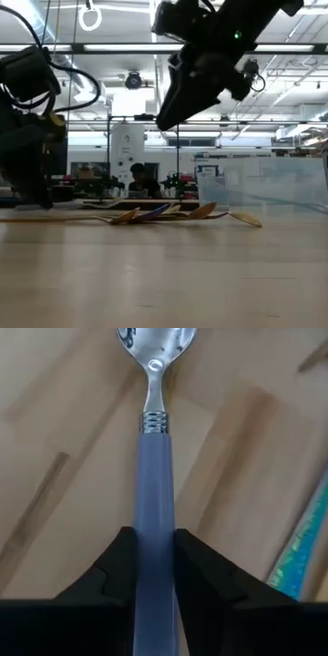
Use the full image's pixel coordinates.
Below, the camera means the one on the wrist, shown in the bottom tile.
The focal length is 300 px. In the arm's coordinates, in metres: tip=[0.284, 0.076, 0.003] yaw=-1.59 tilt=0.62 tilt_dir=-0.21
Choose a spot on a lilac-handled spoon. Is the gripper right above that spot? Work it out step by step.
Lilac-handled spoon: pixel (155, 455)
Going straight down, the gripper lands at: (159, 546)
Offset right in the picture ≈ -0.001 m
Offset up in the picture ≈ 0.035 m
Picture right, in the arm's axes = (cos(yaw), sin(yaw)) = (cos(-1.59), sin(-1.59)) = (-0.019, -1.000)
Picture up, in the arm's axes = (-sin(yaw), cos(yaw)) = (1.000, -0.019)
Move = offset right · picture right + offset up · picture up = -0.001 · (-0.019, -1.000) + 0.035 · (1.000, -0.019) = (0.035, 0.000) m
Goal = tip + move = (0.284, 0.076) + (0.035, 0.000) = (0.319, 0.076) m
Length of the move = √(0.035² + 0.000²) = 0.035 m
Lined up (within 0.02 m)? 0.035 ≥ 0.02, so no
